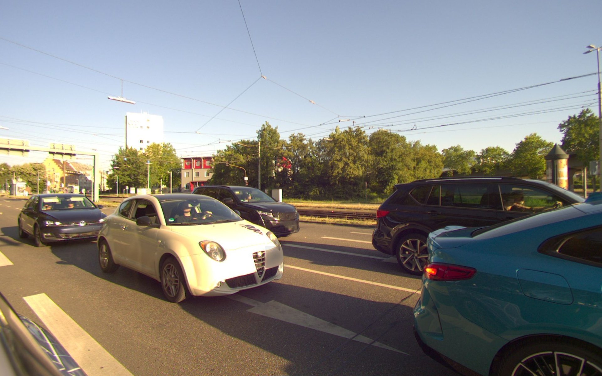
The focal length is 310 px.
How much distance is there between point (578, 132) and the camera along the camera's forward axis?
57695 millimetres

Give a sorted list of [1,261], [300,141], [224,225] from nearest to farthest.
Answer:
[224,225]
[1,261]
[300,141]

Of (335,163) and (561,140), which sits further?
(561,140)

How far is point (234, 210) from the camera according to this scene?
569cm

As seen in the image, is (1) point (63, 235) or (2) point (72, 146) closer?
(1) point (63, 235)

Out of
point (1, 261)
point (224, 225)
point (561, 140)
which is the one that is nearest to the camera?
point (224, 225)

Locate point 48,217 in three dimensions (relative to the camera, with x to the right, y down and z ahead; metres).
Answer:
(-6.75, 0.81, 8.50)

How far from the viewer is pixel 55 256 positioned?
7.48 meters

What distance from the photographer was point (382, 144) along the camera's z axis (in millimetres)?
47506

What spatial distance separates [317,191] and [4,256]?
44.1 m

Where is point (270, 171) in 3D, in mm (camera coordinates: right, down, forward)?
(-5504, -3163, 66366)

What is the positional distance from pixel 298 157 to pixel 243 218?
52.0 m

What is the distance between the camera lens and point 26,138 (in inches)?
1272

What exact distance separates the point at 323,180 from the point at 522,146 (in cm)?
5241

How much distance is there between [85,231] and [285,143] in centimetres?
4856

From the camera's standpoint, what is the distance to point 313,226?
13583mm

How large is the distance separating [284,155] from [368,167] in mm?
14616

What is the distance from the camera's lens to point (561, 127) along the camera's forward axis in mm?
58723

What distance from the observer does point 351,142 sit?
4623 cm

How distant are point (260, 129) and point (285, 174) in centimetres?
1078

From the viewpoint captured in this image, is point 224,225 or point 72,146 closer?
point 224,225

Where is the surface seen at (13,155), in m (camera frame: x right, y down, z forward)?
(-29.61, -3.14, 32.70)

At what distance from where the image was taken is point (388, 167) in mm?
47240
